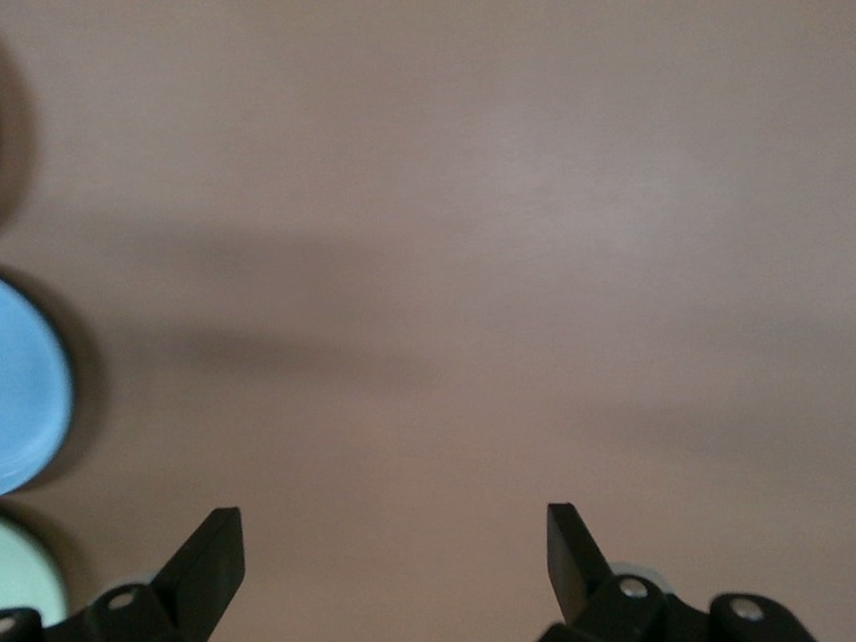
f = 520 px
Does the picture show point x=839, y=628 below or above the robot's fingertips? below
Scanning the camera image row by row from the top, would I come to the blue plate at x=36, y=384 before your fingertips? yes
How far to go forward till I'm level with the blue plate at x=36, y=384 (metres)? 0.251
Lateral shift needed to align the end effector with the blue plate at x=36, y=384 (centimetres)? left: 30.4
